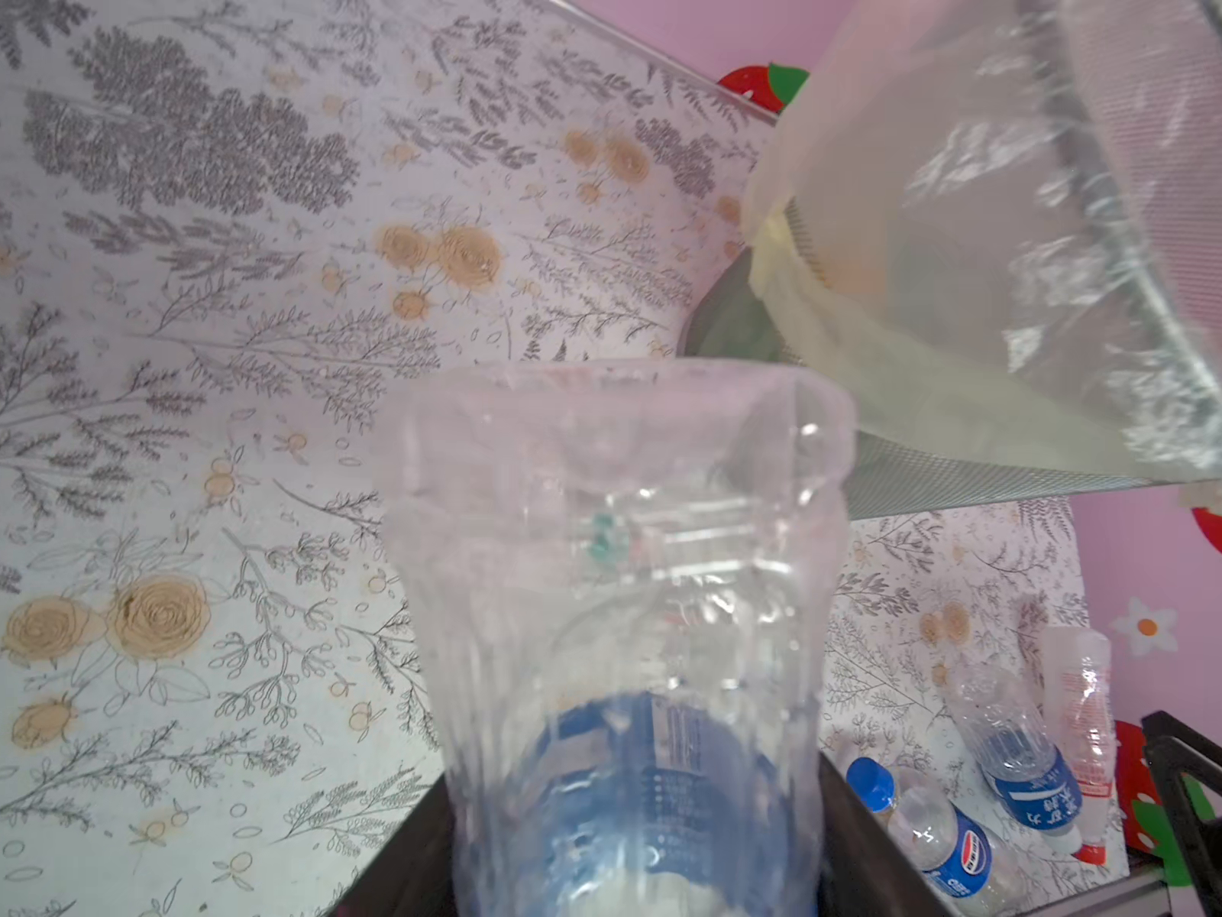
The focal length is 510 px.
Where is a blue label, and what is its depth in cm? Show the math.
Position in the image: (1044, 800)
Edge pixels: (1009, 810), (1076, 783)
Size in pixels = √((1076 − 1009)² + (810 − 783)²) = 72 px
Physical size ≈ 5.8 cm
Depth = focal length × physical size ÷ size in pixels = 510 × 5.8 ÷ 72 = 41.1 cm
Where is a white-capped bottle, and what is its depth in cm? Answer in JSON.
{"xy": [988, 698], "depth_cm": 46.7}
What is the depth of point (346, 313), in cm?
31.7
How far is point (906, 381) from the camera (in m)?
0.201
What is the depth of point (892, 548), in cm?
47.3
